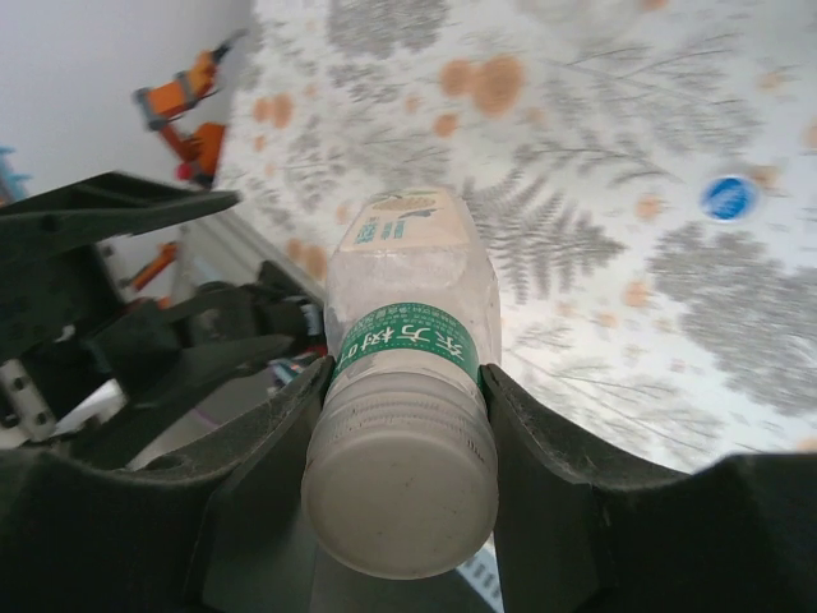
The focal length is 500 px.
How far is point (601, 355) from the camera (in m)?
0.36
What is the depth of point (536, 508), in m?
0.08
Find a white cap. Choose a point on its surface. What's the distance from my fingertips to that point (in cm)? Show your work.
Where the fingertips would meet: pixel (405, 369), depth ≈ 14.9 cm
White cap: pixel (398, 491), depth ≈ 9.8 cm
Ahead = object depth − fingertip depth = 9.8 − 14.9 = -5.1 cm
Right of the fingertips ≈ -0.1 cm
Down from the fingertips ≈ 1.7 cm
Distance = √(ahead² + right² + down²) = √((-5.1)² + (-0.1)² + 1.7²) = 5.4 cm
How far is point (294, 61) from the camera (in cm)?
55.2
